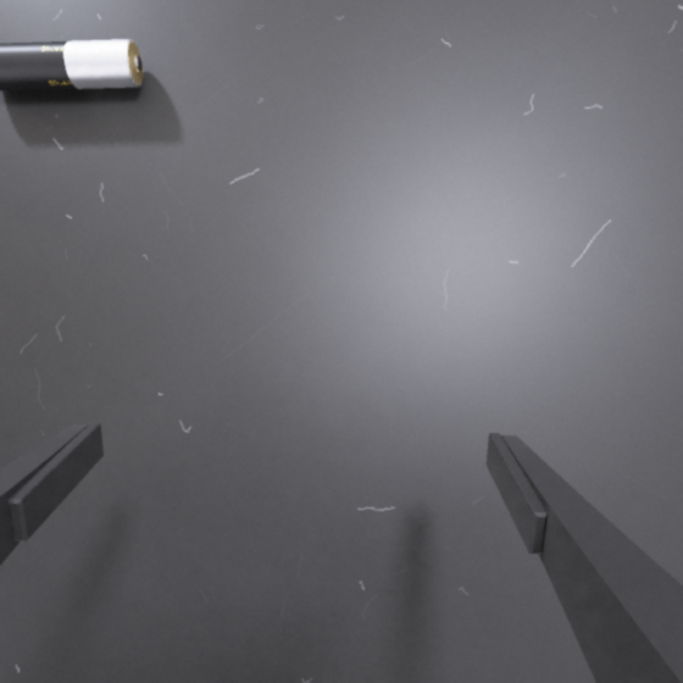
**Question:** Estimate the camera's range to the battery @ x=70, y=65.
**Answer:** ~186mm

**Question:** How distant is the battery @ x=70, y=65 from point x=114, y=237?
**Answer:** ~56mm

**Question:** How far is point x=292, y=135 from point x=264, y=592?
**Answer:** ~145mm

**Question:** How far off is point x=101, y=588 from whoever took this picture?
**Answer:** ~172mm

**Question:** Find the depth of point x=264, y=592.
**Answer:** ~170mm

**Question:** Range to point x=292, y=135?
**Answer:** ~194mm

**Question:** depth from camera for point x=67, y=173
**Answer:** ~194mm

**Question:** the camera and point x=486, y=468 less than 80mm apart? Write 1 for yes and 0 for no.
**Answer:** 0

